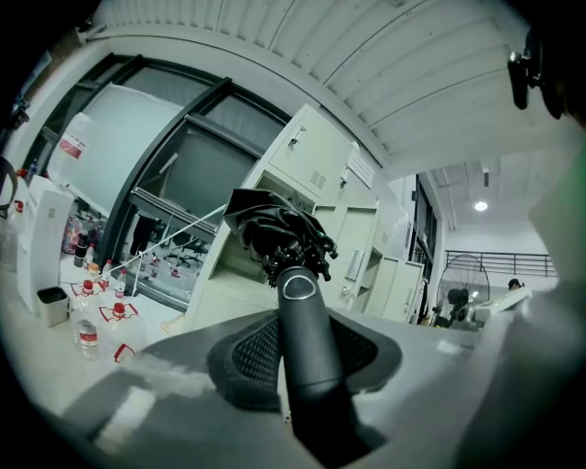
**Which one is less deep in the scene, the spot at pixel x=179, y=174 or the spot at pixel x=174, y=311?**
The spot at pixel x=174, y=311.

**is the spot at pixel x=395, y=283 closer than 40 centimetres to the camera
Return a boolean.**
False

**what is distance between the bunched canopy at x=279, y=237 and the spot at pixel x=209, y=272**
37.3 centimetres.

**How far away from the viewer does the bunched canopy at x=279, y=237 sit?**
11.4 centimetres.

